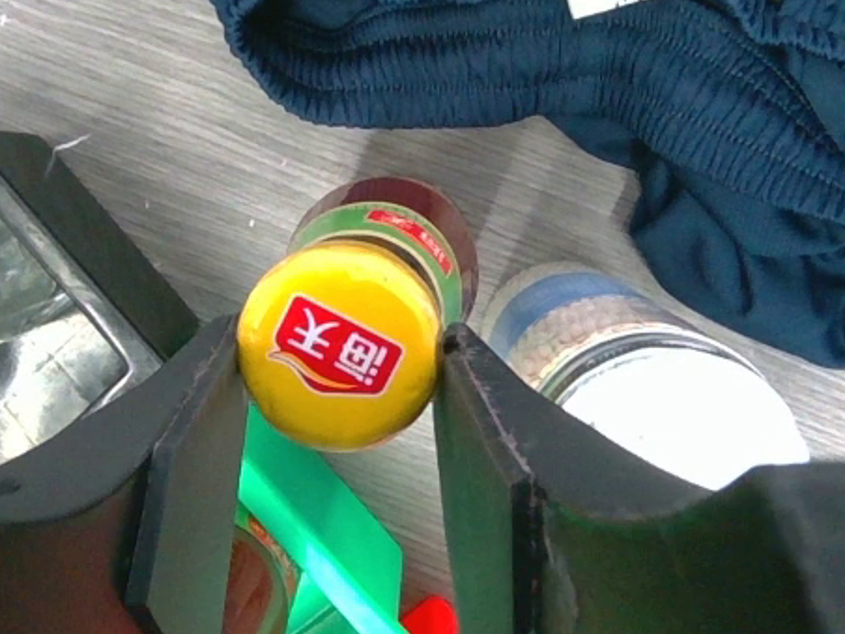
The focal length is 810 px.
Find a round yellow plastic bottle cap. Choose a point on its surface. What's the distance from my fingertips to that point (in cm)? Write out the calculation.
Where the fingertips would meet: at (336, 334), depth ≈ 14.9 cm
Round yellow plastic bottle cap: at (337, 330), depth ≈ 12.6 cm
Forward = object depth - fingertip depth = 12.6 - 14.9 = -2.3 cm
Right of the fingertips ≈ 0.1 cm
Down from the fingertips ≈ -0.4 cm
Straight-line distance = √(forward² + right² + down²) = √((-2.3)² + 0.1² + (-0.4)²) = 2.3 cm
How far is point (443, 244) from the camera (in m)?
0.17
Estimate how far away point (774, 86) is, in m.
0.25
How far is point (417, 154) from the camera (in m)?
0.31
